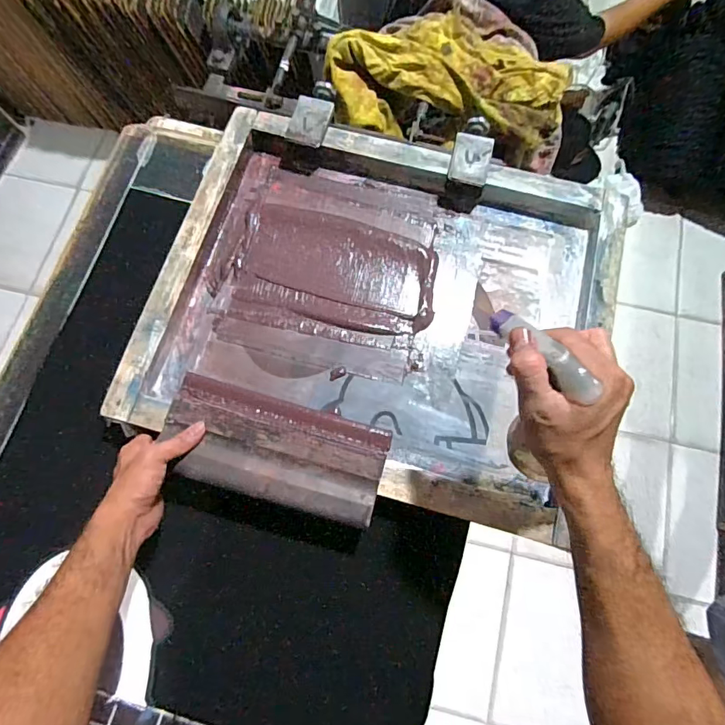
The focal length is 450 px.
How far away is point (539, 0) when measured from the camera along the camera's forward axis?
3.977ft

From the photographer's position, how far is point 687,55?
1.42 metres

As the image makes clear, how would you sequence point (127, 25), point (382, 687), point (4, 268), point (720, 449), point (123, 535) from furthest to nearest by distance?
point (4, 268) > point (720, 449) > point (127, 25) > point (382, 687) > point (123, 535)

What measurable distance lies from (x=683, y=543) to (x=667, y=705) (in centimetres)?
118.3

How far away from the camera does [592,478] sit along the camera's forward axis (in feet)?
1.05

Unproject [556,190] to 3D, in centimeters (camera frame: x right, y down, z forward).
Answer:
(26.8, -23.8, 62.9)

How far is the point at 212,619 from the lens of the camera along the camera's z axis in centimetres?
52.5

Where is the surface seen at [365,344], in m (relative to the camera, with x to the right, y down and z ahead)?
(0.004, -0.024, 0.590)

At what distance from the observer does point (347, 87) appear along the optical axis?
0.67 m

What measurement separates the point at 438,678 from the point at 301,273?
1.13m

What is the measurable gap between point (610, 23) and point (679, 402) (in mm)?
1064

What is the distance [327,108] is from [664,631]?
67.9cm

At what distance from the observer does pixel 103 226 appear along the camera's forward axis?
0.64 m

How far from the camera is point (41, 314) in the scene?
0.60m

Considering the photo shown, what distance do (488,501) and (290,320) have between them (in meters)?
0.33

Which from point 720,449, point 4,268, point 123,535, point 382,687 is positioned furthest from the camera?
point 4,268

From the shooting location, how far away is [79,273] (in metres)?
0.62

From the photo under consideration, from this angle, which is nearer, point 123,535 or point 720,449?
point 123,535

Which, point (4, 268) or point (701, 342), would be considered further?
point (4, 268)

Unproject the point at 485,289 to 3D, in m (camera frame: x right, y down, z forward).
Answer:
(0.167, -0.100, 0.615)

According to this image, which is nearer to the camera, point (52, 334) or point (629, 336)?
point (52, 334)

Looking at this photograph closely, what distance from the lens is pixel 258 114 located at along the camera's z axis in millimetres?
650

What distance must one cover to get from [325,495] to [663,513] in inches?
44.39
